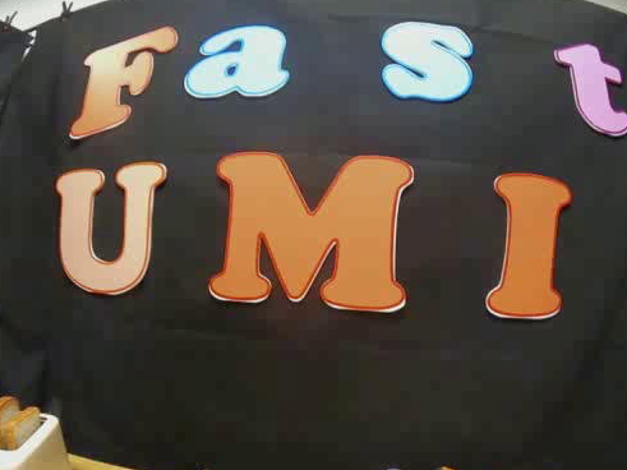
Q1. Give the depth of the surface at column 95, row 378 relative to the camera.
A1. 81.0 centimetres

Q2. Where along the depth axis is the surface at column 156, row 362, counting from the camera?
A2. 78.7 centimetres

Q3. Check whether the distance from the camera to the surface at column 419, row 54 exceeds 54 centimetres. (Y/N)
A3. Y

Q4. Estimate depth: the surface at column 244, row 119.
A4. 81.2 centimetres

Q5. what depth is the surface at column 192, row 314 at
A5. 78.4 centimetres

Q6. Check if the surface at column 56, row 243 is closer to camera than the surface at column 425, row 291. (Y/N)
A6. N

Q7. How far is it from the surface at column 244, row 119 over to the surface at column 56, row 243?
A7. 53.1 centimetres

